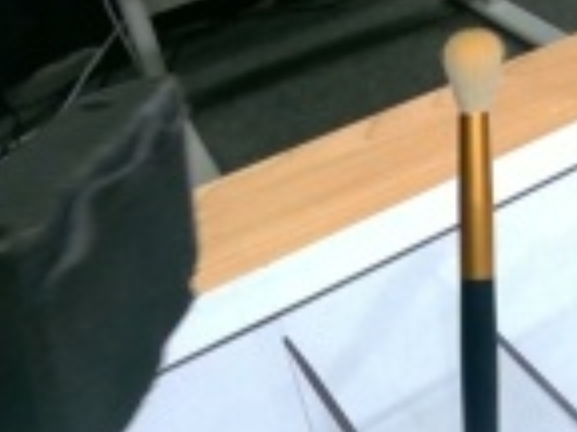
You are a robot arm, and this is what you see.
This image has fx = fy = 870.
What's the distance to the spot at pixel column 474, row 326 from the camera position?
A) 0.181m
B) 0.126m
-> A) 0.181m
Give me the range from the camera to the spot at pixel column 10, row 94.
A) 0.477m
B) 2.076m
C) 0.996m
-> B) 2.076m
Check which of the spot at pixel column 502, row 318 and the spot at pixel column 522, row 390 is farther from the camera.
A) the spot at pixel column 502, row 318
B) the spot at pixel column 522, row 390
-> A) the spot at pixel column 502, row 318
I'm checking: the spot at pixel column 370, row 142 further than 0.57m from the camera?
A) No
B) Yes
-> A) No
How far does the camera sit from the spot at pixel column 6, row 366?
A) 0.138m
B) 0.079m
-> B) 0.079m
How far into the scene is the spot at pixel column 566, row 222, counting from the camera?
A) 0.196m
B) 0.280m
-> A) 0.196m
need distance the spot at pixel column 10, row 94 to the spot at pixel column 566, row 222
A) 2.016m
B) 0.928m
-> A) 2.016m
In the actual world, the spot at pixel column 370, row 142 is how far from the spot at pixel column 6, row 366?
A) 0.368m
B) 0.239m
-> A) 0.368m
